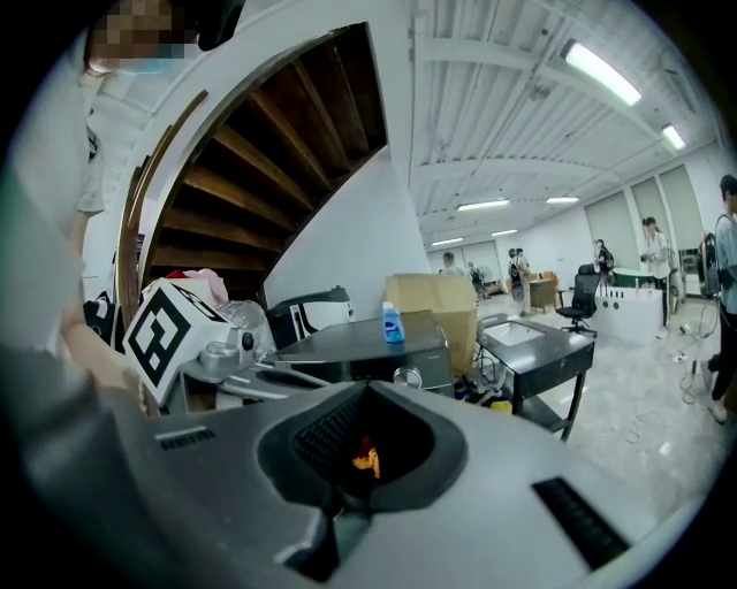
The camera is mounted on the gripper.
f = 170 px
<question>is the spot at 526,349 behind the spot at 432,359 depth-wise
(yes/no)</question>
<answer>yes</answer>
<question>What is the distance between the camera and the spot at 289,287? Tell me briefly.</question>
<answer>Approximately 1.52 m.</answer>
<question>Which is nearer to the camera, would you say: the spot at 416,329 or the spot at 437,186? Tell me briefly.</question>
<answer>The spot at 416,329 is the nearer one.</answer>
<question>Tell me which of the spot at 455,230 and the spot at 236,288 is more distant from the lens. Tell me briefly.</question>
<answer>Farther: the spot at 455,230</answer>
